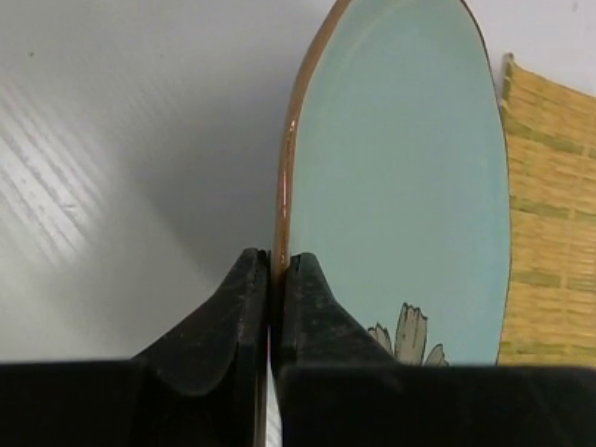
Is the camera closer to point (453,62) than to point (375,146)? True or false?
false
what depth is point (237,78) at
The depth is 278 millimeters.
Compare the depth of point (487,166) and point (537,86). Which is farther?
Point (537,86), by depth.
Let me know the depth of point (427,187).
Depth: 225 millimeters.
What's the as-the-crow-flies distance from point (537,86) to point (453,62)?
~152 millimeters
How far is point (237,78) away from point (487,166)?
Looks like 125 millimeters.
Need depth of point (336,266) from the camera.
Around 184 millimeters.
